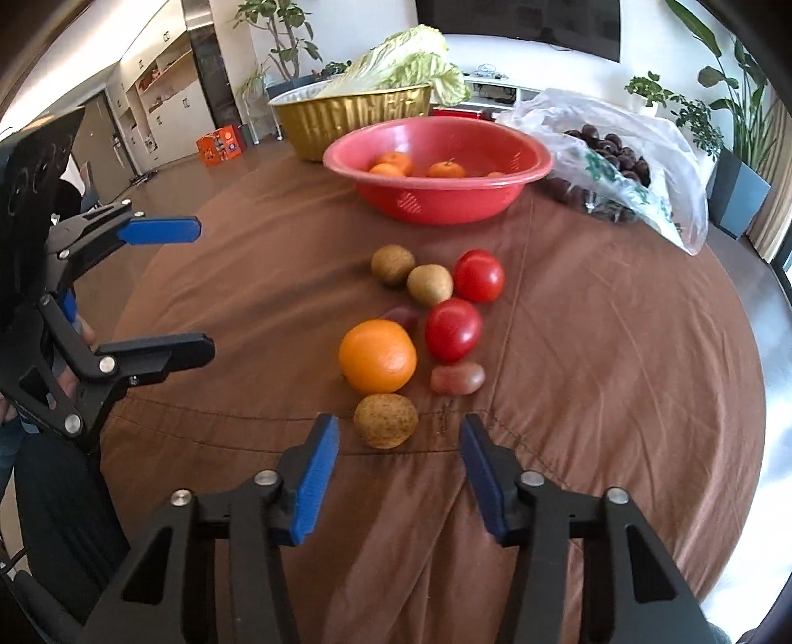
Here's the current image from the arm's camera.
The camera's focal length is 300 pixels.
> would the small brown speckled fruit located at (x=386, y=419) be more than 2.2 in across
no
> The tomato located at (x=455, y=323): how wide (inches)? Just the number.
1.0
> Which of these is closer to the viewer: the tomato located at (x=455, y=323) or the small brown speckled fruit located at (x=386, y=419)?
small brown speckled fruit
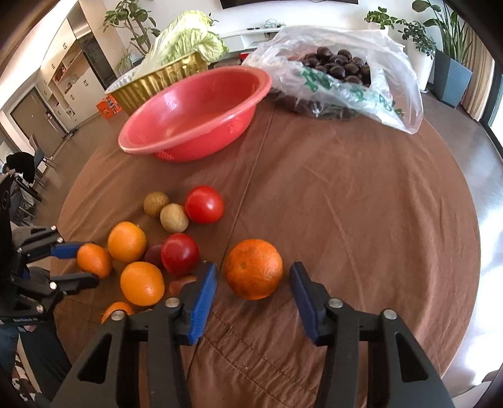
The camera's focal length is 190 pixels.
> would the orange located at (x=254, y=264) be more than 0.6 in across
yes
> Which of these is closer to the viewer: the orange located at (x=254, y=264) or the red plastic bowl?
orange
